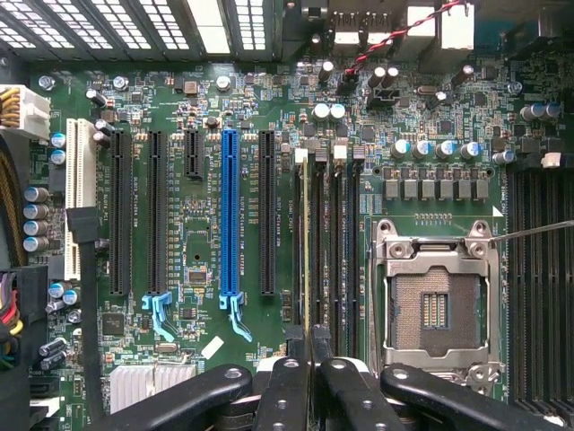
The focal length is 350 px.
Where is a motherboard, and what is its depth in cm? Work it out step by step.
Pixel: (270, 197)
Opposite edges: (29, 248), (492, 236)
Span in pixels = sqrt((492 - 29)^2 + (248 - 236)^2) = 463 px
Real span ≈ 26.0 cm
Depth = focal length * real span / span in pixels = 350 * 26.0 / 463 = 19.7 cm
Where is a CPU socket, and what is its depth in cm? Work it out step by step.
Pixel: (435, 286)
Opposite edges: (369, 306), (499, 306)
Span in pixels = 499 - 369 = 130 px
Real span ≈ 7.5 cm
Depth = focal length * real span / span in pixels = 350 * 7.5 / 130 = 20.2 cm
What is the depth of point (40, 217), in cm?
19.5
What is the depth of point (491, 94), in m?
0.207
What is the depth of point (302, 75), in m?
0.204
